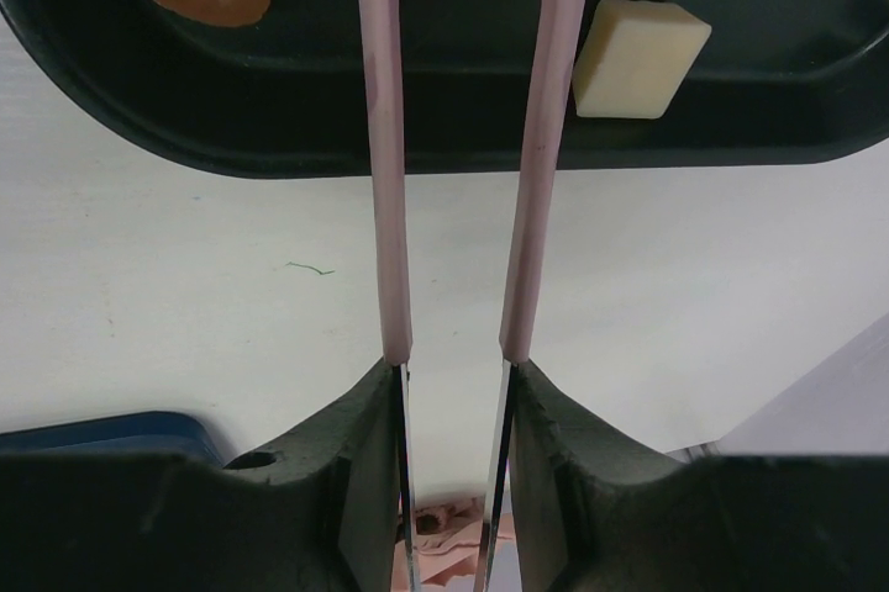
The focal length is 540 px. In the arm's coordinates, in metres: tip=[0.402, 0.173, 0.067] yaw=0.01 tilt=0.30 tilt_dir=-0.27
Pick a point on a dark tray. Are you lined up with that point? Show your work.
Dark tray: pixel (818, 74)
Going straight down, the gripper lands at: (407, 213)
Offset right in the picture ~ 0.138 m
Offset up in the picture ~ 0.031 m
Picture right, in the arm's axes = (cos(yaw), sin(yaw)) = (cos(0.01), sin(0.01)) = (1.000, 0.010)
Picture up, in the arm's axes = (-sin(yaw), cos(yaw)) = (-0.010, 1.000)
Move = offset right * picture right + offset up * picture up = 0.138 * (1.000, 0.010) + 0.031 * (-0.010, 1.000) = (0.138, 0.032) m
Target = tip + move = (0.402, 0.173) + (0.138, 0.032) = (0.540, 0.205) m
Length of the move = sqrt(0.138**2 + 0.032**2) = 0.142 m
Lined up (within 0.02 m)? 0.142 >= 0.02, so no
